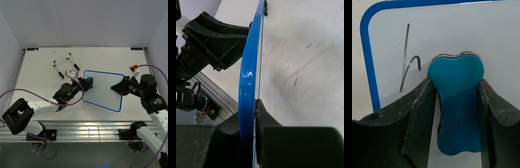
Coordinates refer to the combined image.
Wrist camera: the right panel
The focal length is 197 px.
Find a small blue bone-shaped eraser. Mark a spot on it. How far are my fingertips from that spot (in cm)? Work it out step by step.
Where the fingertips would meet: pixel (456, 82), depth ~ 14.9 cm
Small blue bone-shaped eraser: pixel (456, 103), depth ~ 13.3 cm
Forward = object depth - fingertip depth = 13.3 - 14.9 = -1.6 cm
Right of the fingertips ~ 0.0 cm
Down from the fingertips ~ 1.3 cm
Total distance = sqrt(forward**2 + right**2 + down**2) = sqrt((-1.6)**2 + 0.0**2 + 1.3**2) = 2.1 cm
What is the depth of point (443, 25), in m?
0.143
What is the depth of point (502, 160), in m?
0.062
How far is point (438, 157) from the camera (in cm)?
16.2
